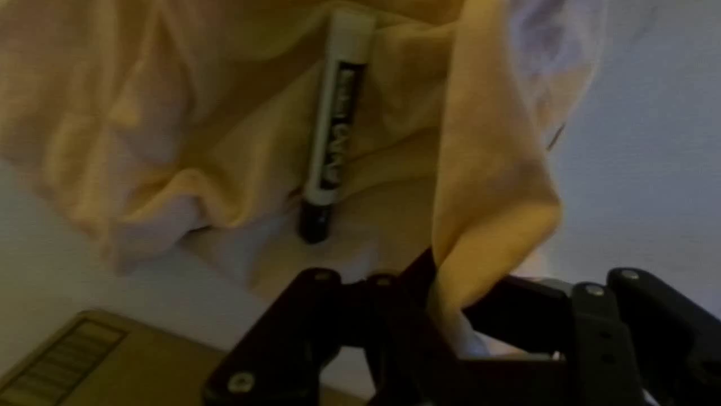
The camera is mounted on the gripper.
Comparing the point at (355, 385) with the towel at pixel (256, 126), the object at greater depth is the point at (355, 385).
Of the point at (103, 308) and the marker at pixel (335, 124), nearest the camera position is the marker at pixel (335, 124).
A string stretched from the point at (103, 308) to the towel at pixel (256, 126) would measure 9.0 inches.
